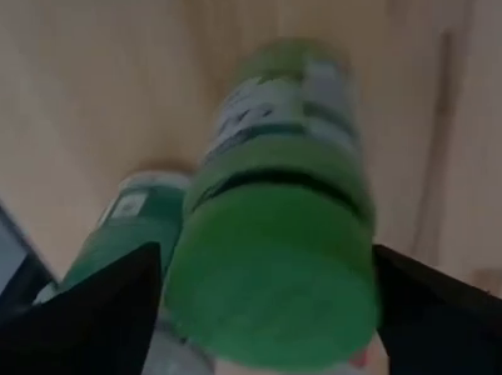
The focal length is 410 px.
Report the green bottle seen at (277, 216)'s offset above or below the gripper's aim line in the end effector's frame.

up: 2.5cm

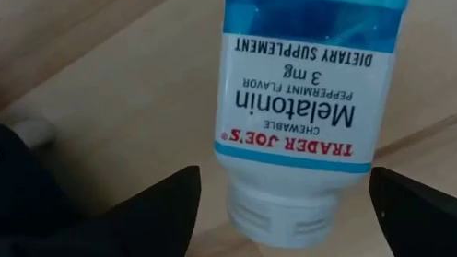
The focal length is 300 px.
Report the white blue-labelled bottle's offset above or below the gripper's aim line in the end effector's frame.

up: 3.6cm

